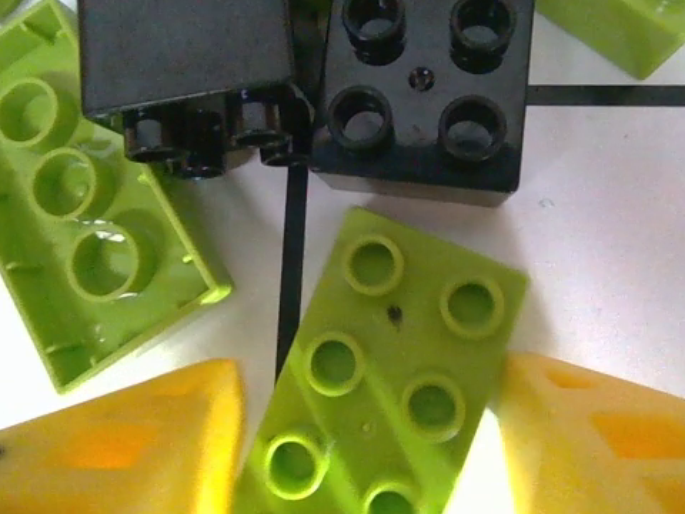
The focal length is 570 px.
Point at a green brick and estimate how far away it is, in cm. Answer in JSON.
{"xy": [390, 374], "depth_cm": 8.5}
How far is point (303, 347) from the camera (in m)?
0.09
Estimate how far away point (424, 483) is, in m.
0.08
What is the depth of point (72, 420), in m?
0.07
